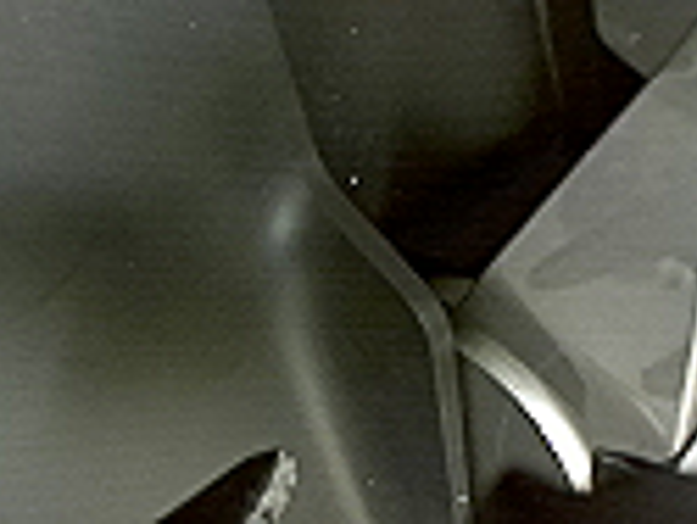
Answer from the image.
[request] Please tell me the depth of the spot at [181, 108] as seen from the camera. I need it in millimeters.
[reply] 153 millimeters
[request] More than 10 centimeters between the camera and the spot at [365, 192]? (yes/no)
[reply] Yes
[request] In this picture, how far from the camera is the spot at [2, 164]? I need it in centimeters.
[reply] 12.8 centimeters
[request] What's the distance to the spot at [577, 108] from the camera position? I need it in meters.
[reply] 0.288 meters
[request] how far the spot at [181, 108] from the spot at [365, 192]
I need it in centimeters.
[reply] 10.2 centimeters
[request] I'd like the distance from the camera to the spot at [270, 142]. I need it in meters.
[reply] 0.172 meters
